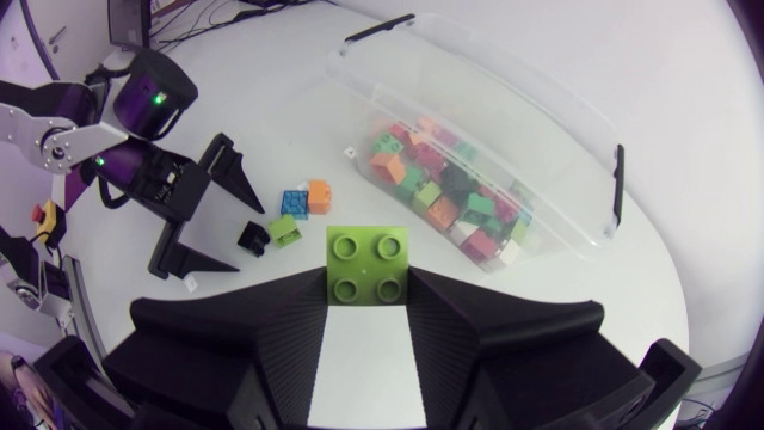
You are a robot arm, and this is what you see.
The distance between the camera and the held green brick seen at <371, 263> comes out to 9.5 centimetres.
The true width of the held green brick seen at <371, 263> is 3.0 centimetres.
